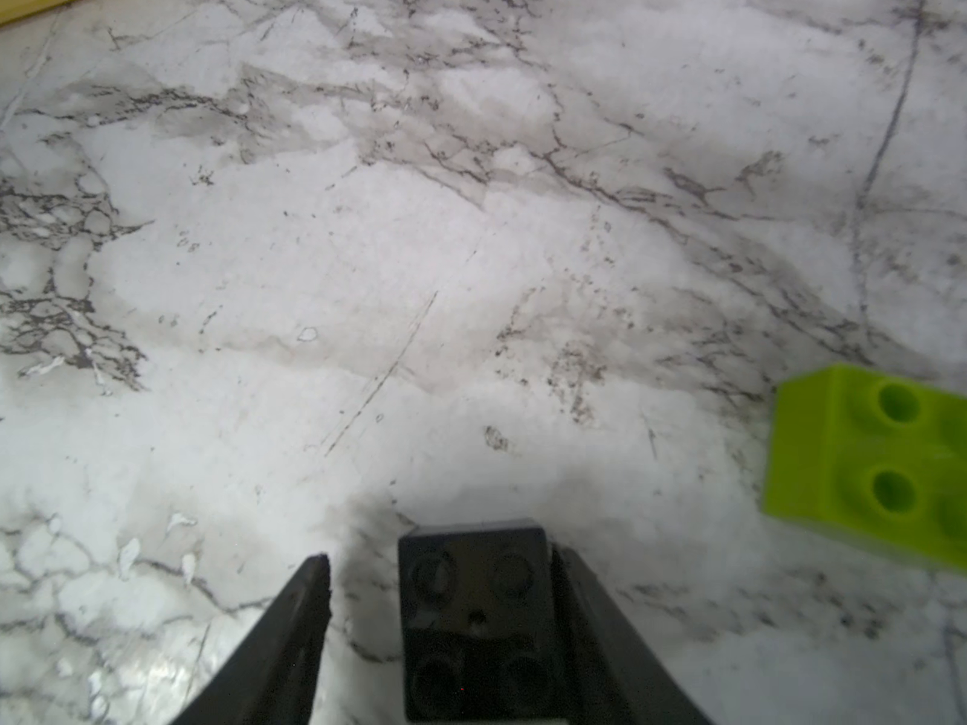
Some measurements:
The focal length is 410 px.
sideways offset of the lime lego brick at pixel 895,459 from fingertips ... 8.7 cm to the right
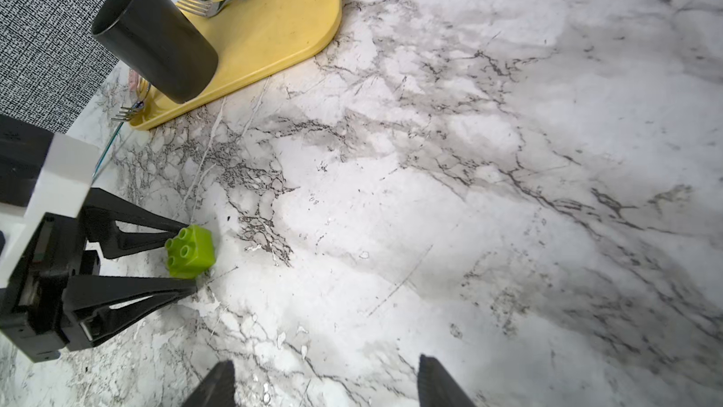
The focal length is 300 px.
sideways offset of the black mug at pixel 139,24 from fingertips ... 18.0 cm to the left
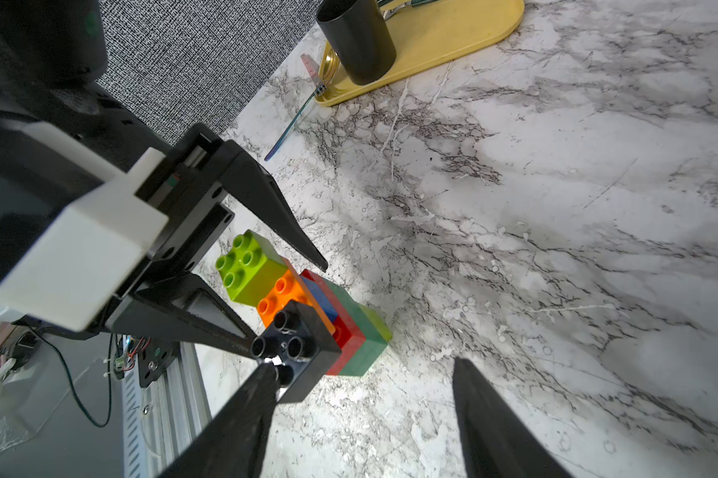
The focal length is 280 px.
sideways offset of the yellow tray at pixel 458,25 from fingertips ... 12.9 cm to the right
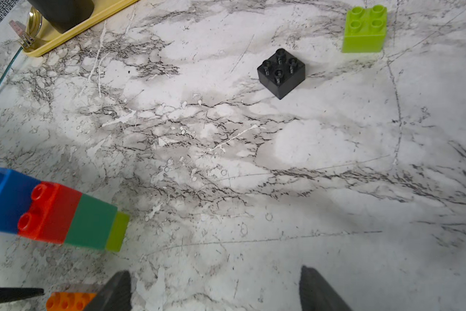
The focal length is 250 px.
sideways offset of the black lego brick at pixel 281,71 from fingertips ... 6.0 cm to the right
